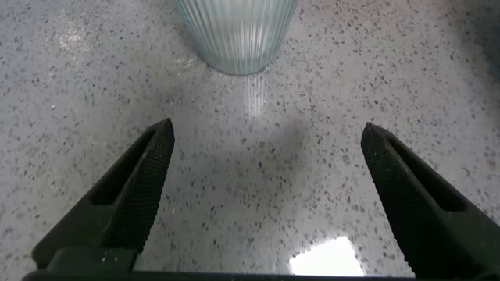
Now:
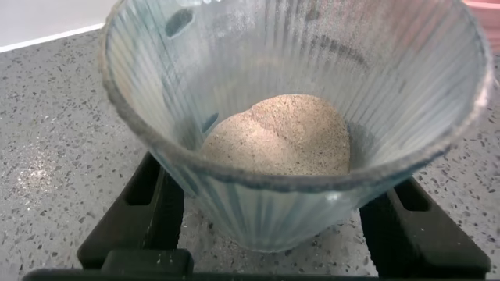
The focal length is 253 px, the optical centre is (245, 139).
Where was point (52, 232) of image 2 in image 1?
[99, 75]
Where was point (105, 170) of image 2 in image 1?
[124, 33]
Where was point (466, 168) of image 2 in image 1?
[388, 22]
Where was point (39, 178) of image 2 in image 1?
[76, 41]
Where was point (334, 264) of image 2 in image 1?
[288, 84]
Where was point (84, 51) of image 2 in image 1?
out of view
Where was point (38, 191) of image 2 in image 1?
[79, 50]
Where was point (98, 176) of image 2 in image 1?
[121, 38]
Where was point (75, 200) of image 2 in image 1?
[108, 55]
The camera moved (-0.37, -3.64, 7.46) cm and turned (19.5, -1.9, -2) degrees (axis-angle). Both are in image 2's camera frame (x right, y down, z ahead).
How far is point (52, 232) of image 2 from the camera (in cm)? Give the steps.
Same point in image 1: (99, 75)
Lens distortion: small
Without the rotation = (99, 75) rotated by (-19.5, 1.9, 2) degrees = (115, 158)
Parallax in y = 158 − 232 = -74 px
Pixels from centre = 158 − 139 = 19 px
Depth = (focal length × move down − pixels from centre × move ahead) / parallax = (253 × (-3.64) − 19 × 7.46) / (-74) = (-920.92 − 141.74) / (-74) = -1062.66 / (-74) = 14.4 cm
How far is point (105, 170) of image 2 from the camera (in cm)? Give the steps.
Same point in image 1: (124, 33)
Lens distortion: small
Without the rotation = (124, 33) rotated by (-19.5, 1.9, 2) degrees = (145, 122)
Parallax in y = 122 − 170 = -48 px
Pixels from centre = 122 − 139 = -17 px
Depth = (focal length × move down − pixels from centre × move ahead) / parallax = (253 × (-3.64) − (-17) × 7.46) / (-48) = (-920.92 − (-126.82)) / (-48) = -794.1 / (-48) = 16.5 cm
